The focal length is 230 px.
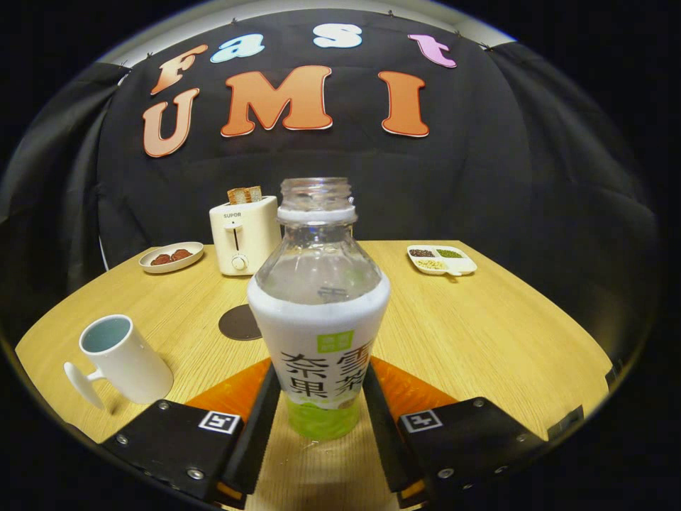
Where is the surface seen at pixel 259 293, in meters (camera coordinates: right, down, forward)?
(-0.030, 0.016, 0.081)

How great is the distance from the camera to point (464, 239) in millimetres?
690

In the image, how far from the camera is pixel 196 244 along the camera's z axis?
1.919ft

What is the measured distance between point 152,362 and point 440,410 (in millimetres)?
244

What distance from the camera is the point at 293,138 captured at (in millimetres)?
582

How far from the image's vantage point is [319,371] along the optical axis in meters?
0.088

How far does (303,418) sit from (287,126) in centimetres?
72.7

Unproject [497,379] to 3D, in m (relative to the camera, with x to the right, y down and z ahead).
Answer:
(0.179, 0.152, 0.176)

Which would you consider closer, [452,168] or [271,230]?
[271,230]

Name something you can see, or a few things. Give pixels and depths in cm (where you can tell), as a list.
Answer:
- white mug (121, 358)
- wooden table (501, 333): 24.9 cm
- cream toaster (242, 234): 40.8 cm
- dark round coaster (238, 323): 28.6 cm
- uncapped clear bottle (318, 312)

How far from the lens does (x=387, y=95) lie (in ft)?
1.730

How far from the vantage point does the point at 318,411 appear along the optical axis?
10.7cm

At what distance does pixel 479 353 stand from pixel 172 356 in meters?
0.380

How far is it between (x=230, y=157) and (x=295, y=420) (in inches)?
29.64

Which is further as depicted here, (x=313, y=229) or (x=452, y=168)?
(x=452, y=168)

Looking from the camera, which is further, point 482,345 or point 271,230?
point 271,230

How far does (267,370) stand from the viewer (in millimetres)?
117

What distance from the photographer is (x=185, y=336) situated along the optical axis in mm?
247
